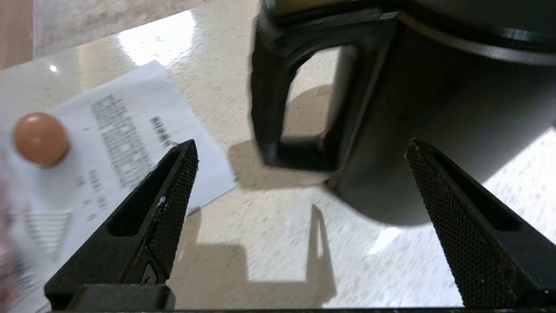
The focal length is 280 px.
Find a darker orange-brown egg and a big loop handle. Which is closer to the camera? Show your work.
Darker orange-brown egg: at (40, 139), depth ~ 27.0 cm
Big loop handle: at (278, 100), depth ~ 14.0 cm
Compare the depths: 14.0 < 27.0
Closer: big loop handle
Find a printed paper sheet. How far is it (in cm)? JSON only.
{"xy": [126, 134], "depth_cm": 31.4}
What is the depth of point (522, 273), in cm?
6.3
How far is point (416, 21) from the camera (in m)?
0.101
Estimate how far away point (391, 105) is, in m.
0.137
